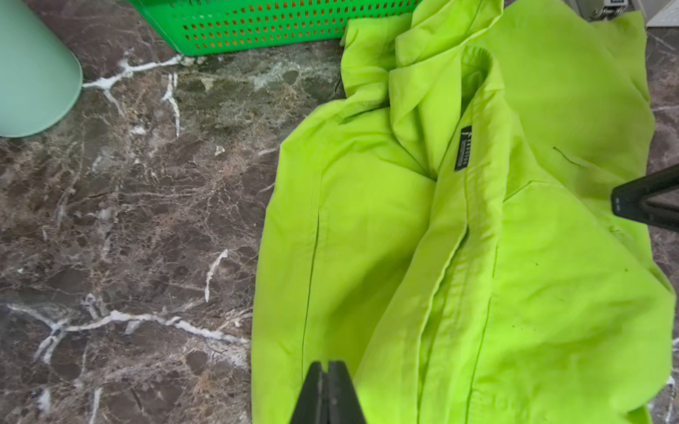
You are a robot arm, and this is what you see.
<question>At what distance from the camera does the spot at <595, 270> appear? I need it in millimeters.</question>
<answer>179</answer>
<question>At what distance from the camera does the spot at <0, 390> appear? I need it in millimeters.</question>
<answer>204</answer>
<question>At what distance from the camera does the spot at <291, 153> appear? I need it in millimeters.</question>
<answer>241</answer>
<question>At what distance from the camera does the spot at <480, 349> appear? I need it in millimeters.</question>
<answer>173</answer>
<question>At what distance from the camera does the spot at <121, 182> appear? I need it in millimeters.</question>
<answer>253</answer>
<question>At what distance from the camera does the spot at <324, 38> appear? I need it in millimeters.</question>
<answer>293</answer>
